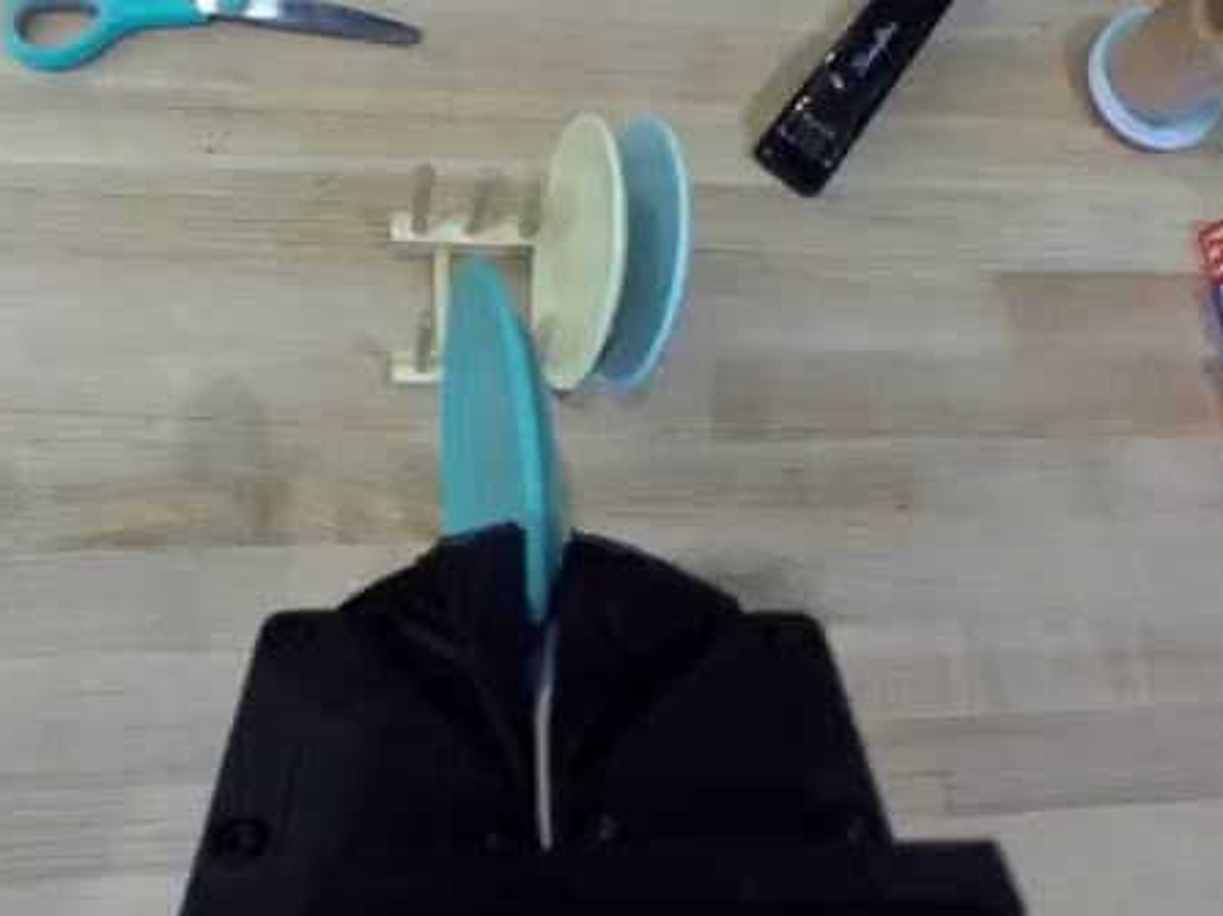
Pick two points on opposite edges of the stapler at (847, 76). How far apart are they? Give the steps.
Physical size ~ 3.6 cm
Edge pixels: (823, 57), (881, 103)
Size in the image = sqrt((881 - 823)**2 + (103 - 57)**2) = 74 px
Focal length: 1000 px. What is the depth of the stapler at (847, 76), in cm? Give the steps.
Distance = focal length * physical size / size in the image = 1000 * 3.6 / 74 = 48.6 cm
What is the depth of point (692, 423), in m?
0.487
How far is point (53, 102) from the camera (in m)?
0.476
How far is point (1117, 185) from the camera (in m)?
0.549
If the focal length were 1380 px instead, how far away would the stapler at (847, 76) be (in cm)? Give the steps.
Distance = focal length * physical size / size in the image = 1380 * 3.6 / 74 = 67.1 cm
